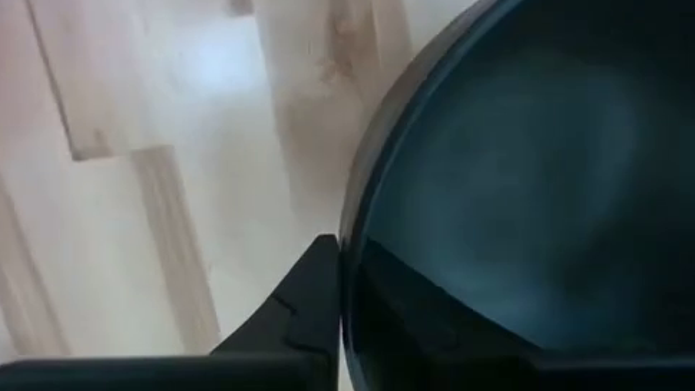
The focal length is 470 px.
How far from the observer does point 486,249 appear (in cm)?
14.0

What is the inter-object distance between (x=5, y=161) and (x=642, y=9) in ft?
0.751

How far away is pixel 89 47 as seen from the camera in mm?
173

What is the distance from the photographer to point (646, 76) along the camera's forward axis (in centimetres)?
13.1

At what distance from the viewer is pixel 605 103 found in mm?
134

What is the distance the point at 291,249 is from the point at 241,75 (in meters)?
0.076

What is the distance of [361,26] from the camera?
177 mm

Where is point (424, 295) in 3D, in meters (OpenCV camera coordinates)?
(0.012, 0.016, 0.077)

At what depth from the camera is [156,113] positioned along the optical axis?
0.597 feet

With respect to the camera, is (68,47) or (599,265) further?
(68,47)

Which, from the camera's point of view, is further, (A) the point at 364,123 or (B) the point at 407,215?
(A) the point at 364,123

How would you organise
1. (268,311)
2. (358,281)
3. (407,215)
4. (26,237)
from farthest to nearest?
(26,237) → (407,215) → (358,281) → (268,311)

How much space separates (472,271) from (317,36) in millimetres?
103

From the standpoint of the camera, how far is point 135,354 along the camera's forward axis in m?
0.212

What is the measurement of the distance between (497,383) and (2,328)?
242 mm

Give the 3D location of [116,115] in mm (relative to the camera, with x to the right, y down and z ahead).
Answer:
(-94, -33, 181)

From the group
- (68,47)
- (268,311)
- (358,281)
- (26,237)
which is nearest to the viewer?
(268,311)

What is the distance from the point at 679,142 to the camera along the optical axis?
139mm

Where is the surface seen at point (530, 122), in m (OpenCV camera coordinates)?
(0.050, -0.020, 0.132)

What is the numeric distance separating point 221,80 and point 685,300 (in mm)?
172

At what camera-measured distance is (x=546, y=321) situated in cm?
14.6

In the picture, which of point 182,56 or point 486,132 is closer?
point 486,132

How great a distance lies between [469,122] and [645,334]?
3.38 inches
